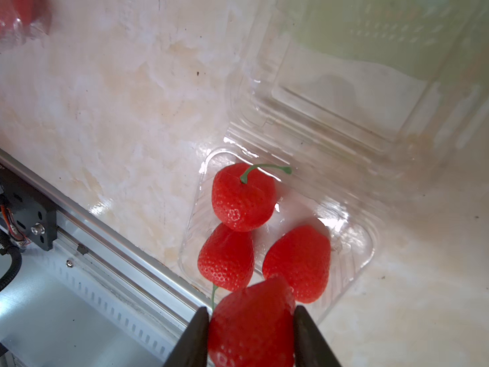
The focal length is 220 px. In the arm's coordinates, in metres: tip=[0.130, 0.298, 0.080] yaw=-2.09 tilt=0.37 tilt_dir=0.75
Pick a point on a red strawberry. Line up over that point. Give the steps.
Red strawberry: pixel (253, 341)
Spot straight below the gripper: (248, 322)
Offset right in the picture ≈ 0.008 m
Offset up in the picture ≈ 0.009 m (as if seen from straight overhead; perspective puts the point's pixel below the landing spot)
Picture right, in the arm's axes = (cos(yaw), sin(yaw)) = (cos(-2.09), sin(-2.09)) = (-0.496, -0.868)
Picture up, in the arm's axes = (-sin(yaw), cos(yaw)) = (0.868, -0.496)
Move = offset right × picture right + offset up × picture up = 0.008 × (-0.496, -0.868) + 0.009 × (0.868, -0.496) = (0.004, -0.011) m
New position = tip + move = (0.130, 0.298) + (0.004, -0.011) = (0.134, 0.287) m
Distance to move = √(0.004² + (-0.011)²) = 0.012 m
Lined up to begin with (within 0.02 m)? 0.012 < 0.02, so yes
